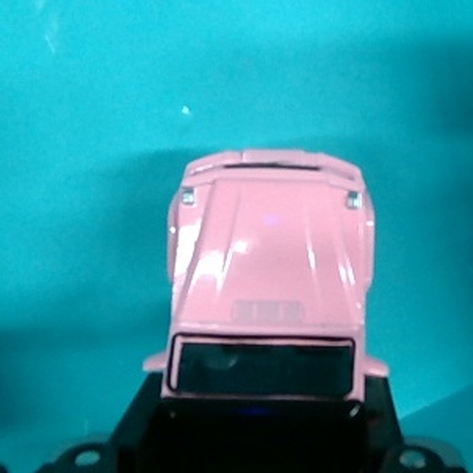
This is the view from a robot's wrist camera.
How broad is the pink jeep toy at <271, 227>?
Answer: About 4.9 centimetres.
